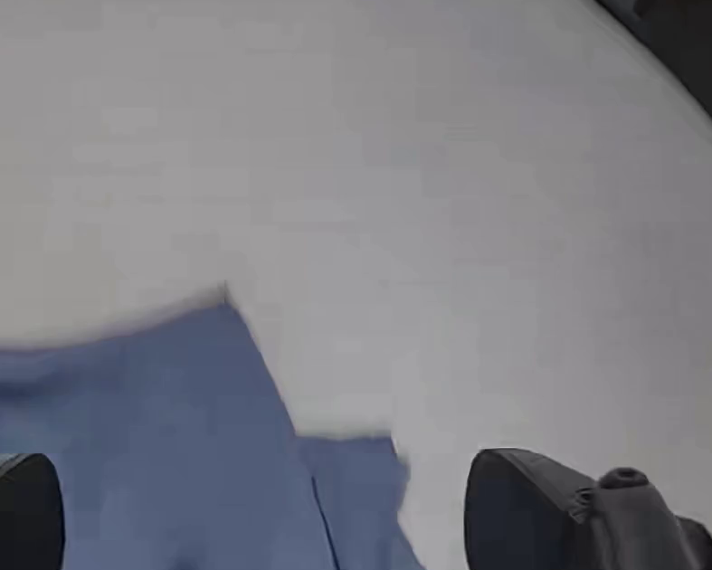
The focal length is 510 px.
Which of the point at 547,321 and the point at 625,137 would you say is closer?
the point at 547,321

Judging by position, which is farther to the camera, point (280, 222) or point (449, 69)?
point (449, 69)

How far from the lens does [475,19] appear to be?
50.6cm

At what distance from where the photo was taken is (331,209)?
0.325 metres

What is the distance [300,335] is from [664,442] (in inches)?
8.49

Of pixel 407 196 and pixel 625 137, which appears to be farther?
pixel 625 137

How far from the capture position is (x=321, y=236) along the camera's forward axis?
1.023ft

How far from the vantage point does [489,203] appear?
342 mm

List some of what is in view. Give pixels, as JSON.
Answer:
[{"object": "blue T-shirt", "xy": [160, 466]}]

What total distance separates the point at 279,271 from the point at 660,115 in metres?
0.403

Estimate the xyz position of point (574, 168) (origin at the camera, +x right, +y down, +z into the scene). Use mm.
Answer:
(171, -85, 373)

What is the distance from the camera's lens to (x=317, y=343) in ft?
0.886

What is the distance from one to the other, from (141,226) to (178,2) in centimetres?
34.5

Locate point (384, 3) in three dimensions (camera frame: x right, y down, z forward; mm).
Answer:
(40, -307, 511)

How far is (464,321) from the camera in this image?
28.8 cm

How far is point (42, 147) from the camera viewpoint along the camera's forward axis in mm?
340

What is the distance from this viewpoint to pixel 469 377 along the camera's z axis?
0.268 m

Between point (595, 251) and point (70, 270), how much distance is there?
1.107 feet
